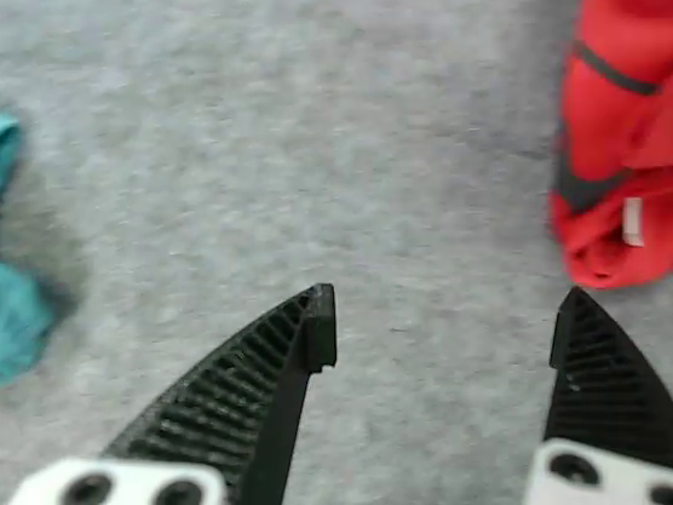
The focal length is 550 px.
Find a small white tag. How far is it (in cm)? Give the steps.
Location: (632, 207)
Endpoints: (631, 197), (633, 246)
Apparent span = √((633 − 631)² + (246 − 197)²) = 49 px
True span ≈ 1.8 cm
Depth = focal length × true span / apparent span = 550 × 1.8 / 49 = 20.2 cm
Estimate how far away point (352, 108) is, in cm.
22.0
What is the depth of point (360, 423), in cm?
22.7
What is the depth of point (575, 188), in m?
0.21
